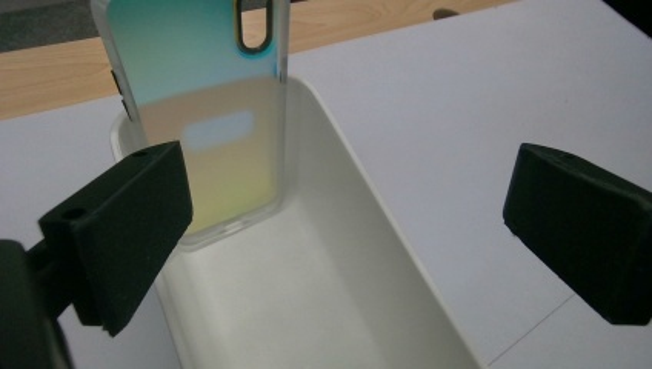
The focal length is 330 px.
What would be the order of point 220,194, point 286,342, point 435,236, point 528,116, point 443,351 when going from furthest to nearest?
point 528,116 → point 435,236 → point 220,194 → point 286,342 → point 443,351

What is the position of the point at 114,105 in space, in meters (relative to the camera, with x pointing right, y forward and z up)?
(-0.165, 0.258, 0.062)

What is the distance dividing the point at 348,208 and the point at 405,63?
22.6cm

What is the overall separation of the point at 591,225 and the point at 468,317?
0.600 ft

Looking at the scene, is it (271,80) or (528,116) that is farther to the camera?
(528,116)

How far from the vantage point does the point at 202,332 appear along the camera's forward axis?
19.1 centimetres

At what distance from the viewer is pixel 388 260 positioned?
0.159m

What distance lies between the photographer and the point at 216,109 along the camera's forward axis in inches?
6.81

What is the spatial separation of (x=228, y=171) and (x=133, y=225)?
5.98 inches

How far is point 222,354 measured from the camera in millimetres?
188

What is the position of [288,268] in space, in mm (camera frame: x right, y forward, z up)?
(-25, 219, -55)

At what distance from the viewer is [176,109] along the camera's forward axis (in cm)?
16.0

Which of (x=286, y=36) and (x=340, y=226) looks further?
(x=340, y=226)

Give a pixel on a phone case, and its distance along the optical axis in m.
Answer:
[205,116], 0.173 m

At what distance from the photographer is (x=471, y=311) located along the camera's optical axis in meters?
0.229

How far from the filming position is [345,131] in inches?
11.28

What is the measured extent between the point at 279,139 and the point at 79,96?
19.8 centimetres

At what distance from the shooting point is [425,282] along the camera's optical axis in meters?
0.137
